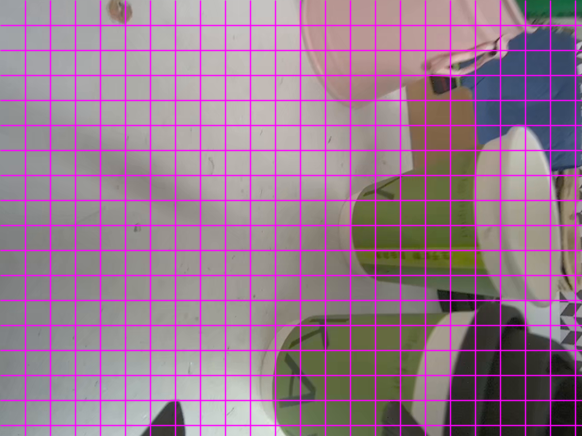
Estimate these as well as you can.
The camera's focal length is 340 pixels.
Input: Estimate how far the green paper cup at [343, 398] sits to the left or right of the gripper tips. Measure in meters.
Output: right 0.031
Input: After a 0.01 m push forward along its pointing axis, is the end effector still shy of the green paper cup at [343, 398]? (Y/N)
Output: Y
